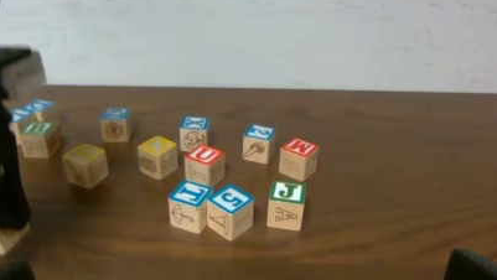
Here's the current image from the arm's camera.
Swinging the camera left or right would put the yellow-topped cube @ (156, 151) farther from the centre of view. Which is it?
=> right
If the yellow-topped cube @ (156, 151) were moved to the other side of the green block @ (289, 192), which way would it travel in the picture, right or left?
=> right
